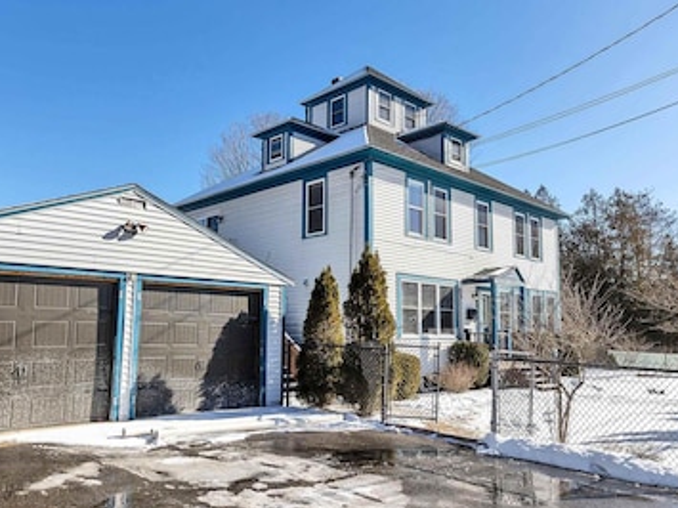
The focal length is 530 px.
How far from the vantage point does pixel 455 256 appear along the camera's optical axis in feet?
54.0

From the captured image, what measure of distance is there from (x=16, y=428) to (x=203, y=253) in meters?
4.19

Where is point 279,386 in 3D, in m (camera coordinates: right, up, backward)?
(-1.25, -2.76, -10.81)

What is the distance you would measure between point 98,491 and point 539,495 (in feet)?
14.8

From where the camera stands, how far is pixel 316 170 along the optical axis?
15.1 m

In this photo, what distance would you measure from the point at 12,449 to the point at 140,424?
6.59 feet

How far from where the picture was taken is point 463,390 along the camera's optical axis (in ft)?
46.7

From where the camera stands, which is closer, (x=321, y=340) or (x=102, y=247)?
(x=102, y=247)

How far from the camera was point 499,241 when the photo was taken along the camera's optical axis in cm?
1835

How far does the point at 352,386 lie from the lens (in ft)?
35.2

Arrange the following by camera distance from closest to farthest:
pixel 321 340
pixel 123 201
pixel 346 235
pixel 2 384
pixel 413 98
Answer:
pixel 2 384, pixel 123 201, pixel 321 340, pixel 346 235, pixel 413 98

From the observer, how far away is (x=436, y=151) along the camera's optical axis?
57.0 ft

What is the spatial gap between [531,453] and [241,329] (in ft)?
19.0

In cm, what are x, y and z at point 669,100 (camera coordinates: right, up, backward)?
(695, 324, -1178)

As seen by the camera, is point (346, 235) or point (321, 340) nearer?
point (321, 340)

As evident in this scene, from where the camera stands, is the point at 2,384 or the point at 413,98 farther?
the point at 413,98

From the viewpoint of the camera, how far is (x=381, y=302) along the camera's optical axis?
38.8 ft

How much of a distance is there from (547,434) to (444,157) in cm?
979

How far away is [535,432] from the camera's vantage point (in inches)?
378

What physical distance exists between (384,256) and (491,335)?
5.14 m

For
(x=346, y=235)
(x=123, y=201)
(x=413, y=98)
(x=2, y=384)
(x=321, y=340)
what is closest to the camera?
(x=2, y=384)

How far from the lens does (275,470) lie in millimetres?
6071

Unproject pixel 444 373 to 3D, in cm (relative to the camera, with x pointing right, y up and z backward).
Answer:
(282, -326, -1451)
